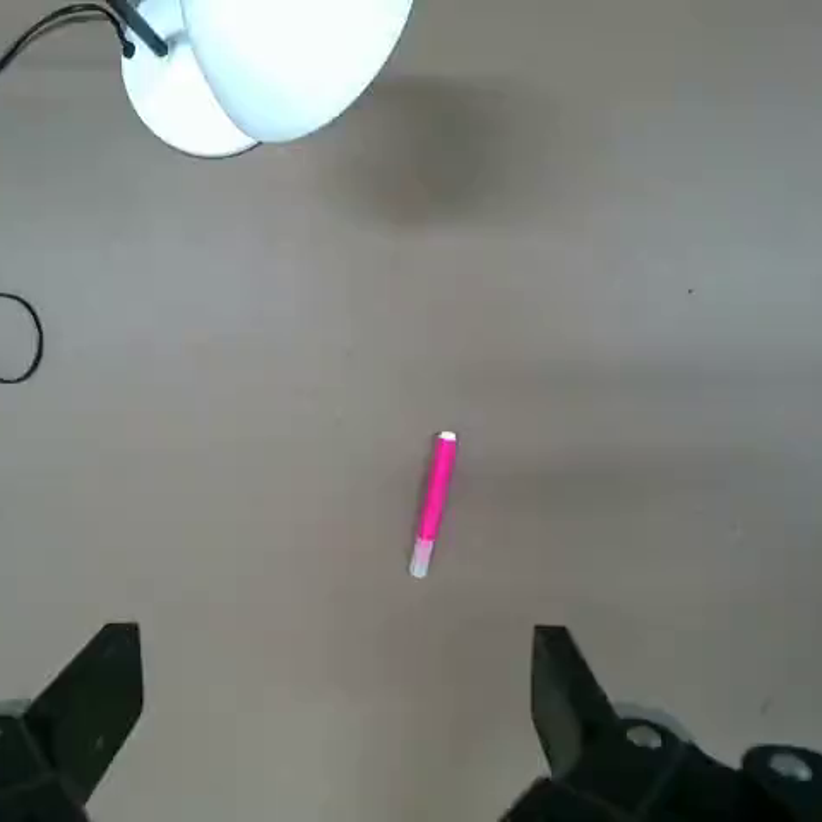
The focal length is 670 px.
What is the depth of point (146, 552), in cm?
59.7
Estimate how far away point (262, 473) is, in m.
0.59
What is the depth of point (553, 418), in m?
0.58
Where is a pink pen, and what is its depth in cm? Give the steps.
Location: (432, 504)
Opposite edges: (418, 578), (448, 432)
Size in pixels = sqrt((448 - 418)^2 + (578 - 432)^2) = 149 px
Physical size ≈ 13.4 cm
Distance = focal length * physical size / size in pixels = 670 * 13.4 / 149 = 60.3 cm
